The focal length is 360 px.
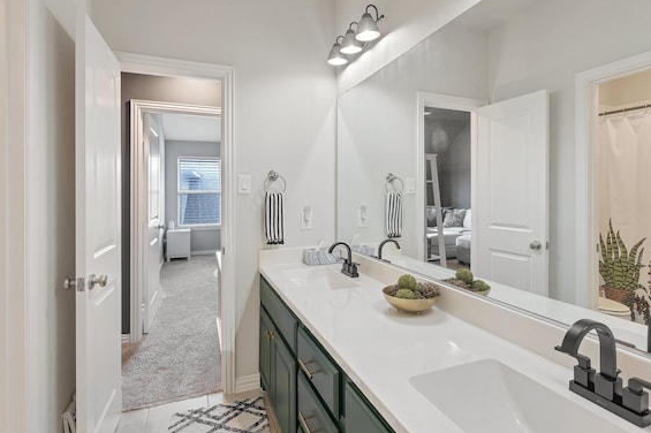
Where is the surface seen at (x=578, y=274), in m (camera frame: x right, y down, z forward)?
(0.73, 0.17, 1.01)

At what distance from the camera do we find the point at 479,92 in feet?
4.25

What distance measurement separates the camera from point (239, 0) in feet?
7.45

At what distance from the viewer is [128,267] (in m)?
3.19

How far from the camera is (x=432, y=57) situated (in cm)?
156

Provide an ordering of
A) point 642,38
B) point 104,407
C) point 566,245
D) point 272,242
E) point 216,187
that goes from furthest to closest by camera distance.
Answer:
point 216,187
point 272,242
point 104,407
point 566,245
point 642,38

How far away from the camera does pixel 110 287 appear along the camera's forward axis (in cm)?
189

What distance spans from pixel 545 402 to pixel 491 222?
2.05ft

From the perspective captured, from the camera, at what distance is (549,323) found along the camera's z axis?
3.39 feet

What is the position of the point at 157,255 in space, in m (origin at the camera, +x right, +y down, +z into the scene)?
(-2.01, 0.46, 4.33)

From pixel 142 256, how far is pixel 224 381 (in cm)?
150

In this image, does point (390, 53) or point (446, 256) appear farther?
point (390, 53)

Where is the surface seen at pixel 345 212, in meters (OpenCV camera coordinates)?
(0.14, -0.03, 2.47)

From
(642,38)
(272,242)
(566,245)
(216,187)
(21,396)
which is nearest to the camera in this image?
(642,38)

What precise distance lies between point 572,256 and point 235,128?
6.33ft

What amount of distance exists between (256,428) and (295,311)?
3.22ft

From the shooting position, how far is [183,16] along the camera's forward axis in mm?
2166

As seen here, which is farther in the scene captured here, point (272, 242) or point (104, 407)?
point (272, 242)

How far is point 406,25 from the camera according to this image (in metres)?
1.74

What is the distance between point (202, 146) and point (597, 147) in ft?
25.3

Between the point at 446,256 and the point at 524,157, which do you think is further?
the point at 446,256

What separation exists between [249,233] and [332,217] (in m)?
0.60

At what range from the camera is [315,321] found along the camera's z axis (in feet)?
4.36
